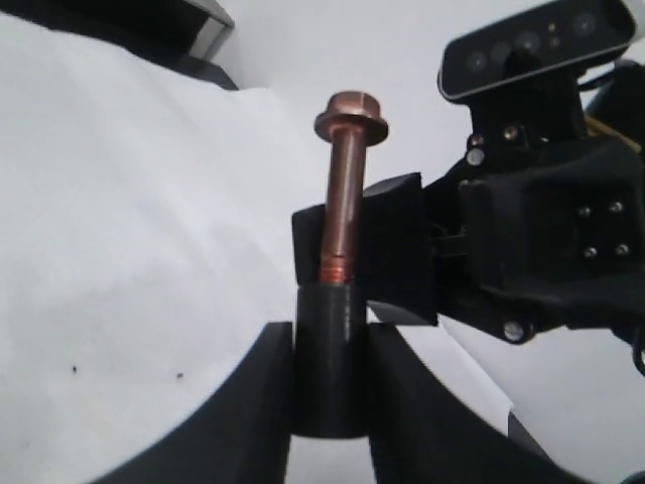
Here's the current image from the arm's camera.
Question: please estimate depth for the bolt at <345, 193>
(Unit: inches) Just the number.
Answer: 5

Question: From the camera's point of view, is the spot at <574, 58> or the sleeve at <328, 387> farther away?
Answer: spot at <574, 58>

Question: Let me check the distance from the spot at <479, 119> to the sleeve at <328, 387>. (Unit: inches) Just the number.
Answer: 5

